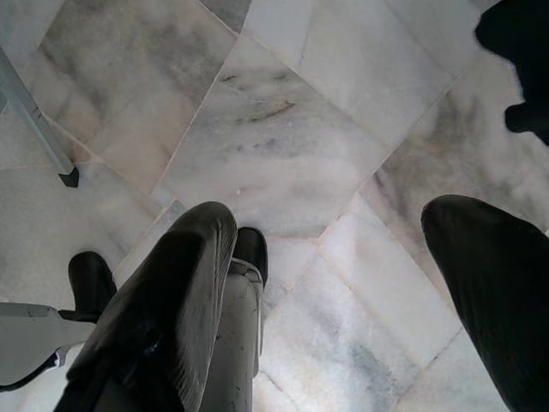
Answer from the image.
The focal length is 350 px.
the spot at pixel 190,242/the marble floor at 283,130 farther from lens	marble floor at 283,130
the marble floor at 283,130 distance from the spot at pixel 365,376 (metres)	0.477
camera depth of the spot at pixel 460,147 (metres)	0.637
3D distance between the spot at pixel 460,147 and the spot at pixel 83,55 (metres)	0.714
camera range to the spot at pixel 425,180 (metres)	0.636
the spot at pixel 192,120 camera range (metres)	0.634
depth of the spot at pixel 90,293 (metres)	0.586
